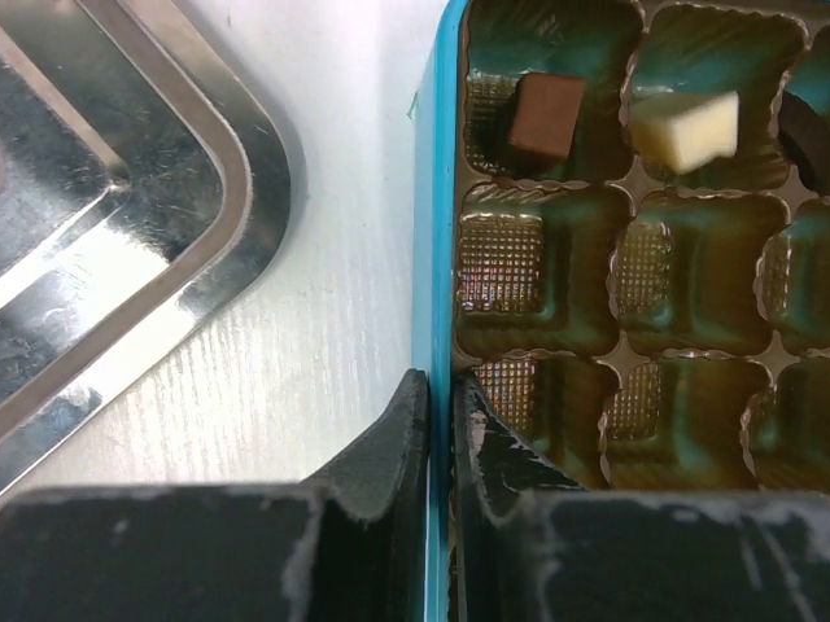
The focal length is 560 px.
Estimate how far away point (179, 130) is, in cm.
16.2
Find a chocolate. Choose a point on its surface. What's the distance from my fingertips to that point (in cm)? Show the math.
Where the fingertips would meet: pixel (442, 382), depth ≈ 14.9 cm
Chocolate: pixel (545, 103), depth ≈ 13.9 cm
Ahead = object depth − fingertip depth = 13.9 − 14.9 = -1.0 cm
Right of the fingertips ≈ 2.6 cm
Down from the fingertips ≈ -7.1 cm
Total distance = √(ahead² + right² + down²) = √((-1.0)² + 2.6² + (-7.1)²) = 7.6 cm
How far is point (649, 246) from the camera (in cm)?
16.8
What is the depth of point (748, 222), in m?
0.157
